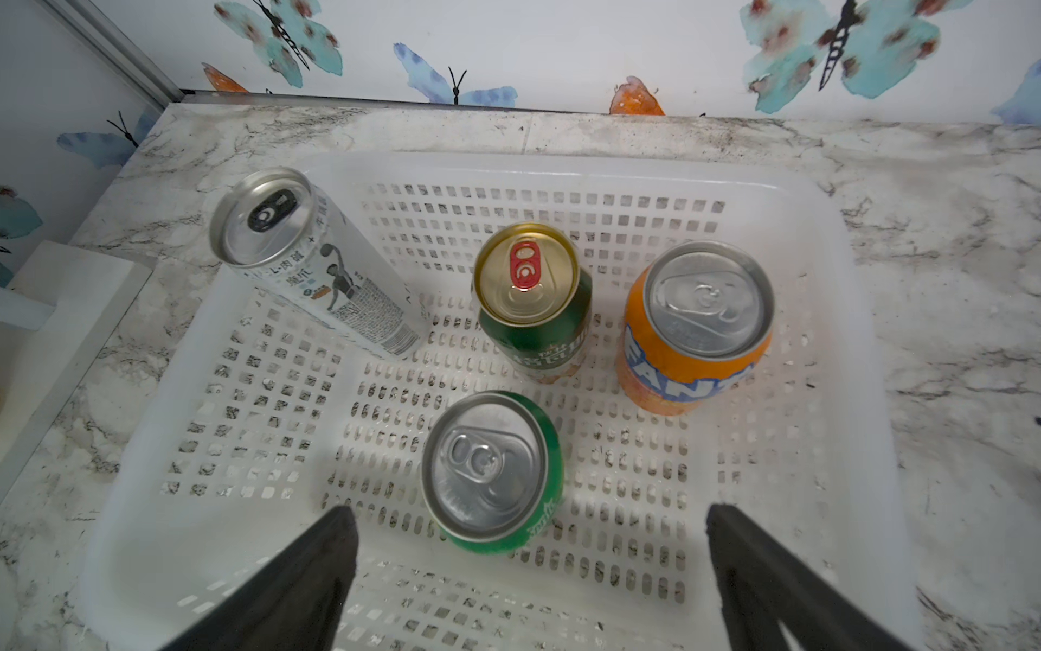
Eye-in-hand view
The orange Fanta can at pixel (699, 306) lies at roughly 0.157 m from the camera.
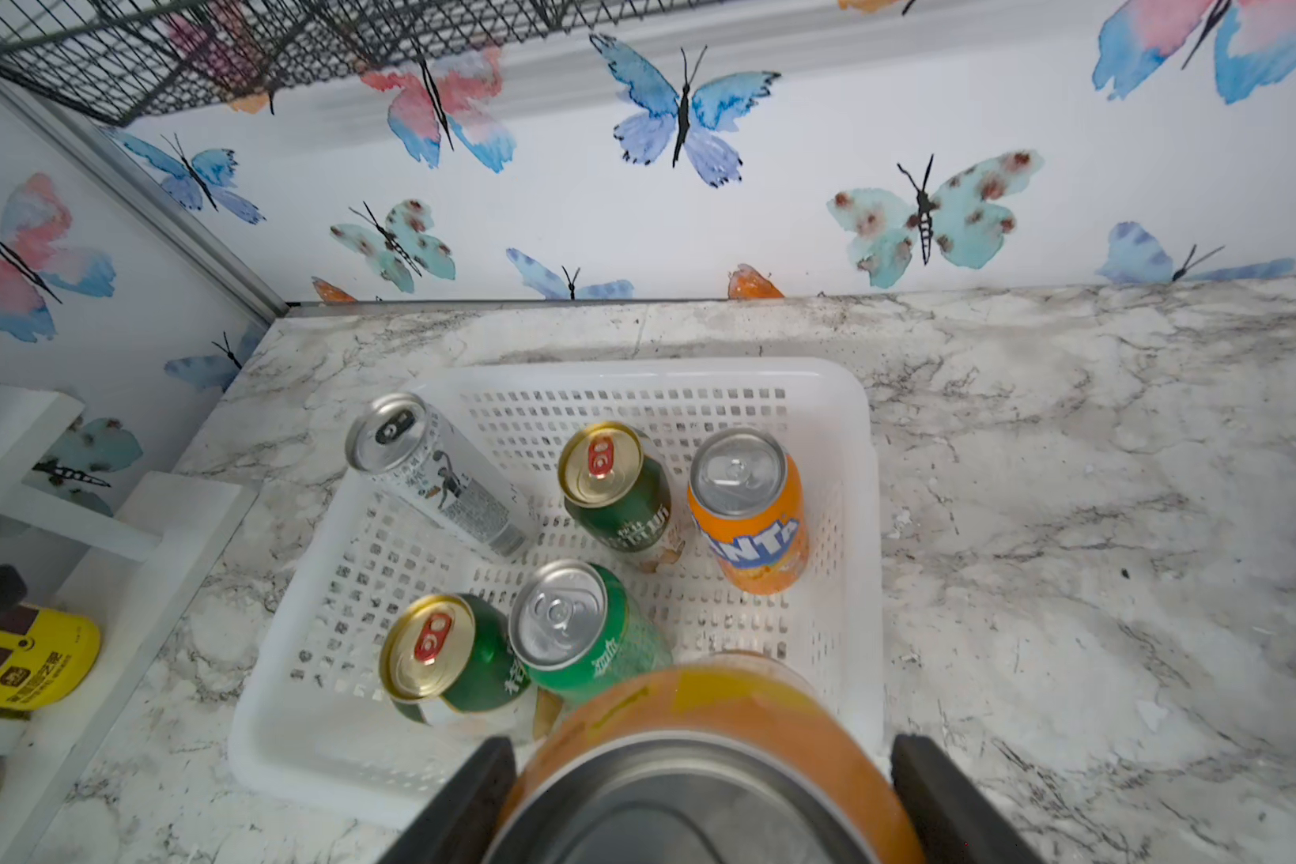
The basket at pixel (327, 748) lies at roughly 0.304 m from the camera.
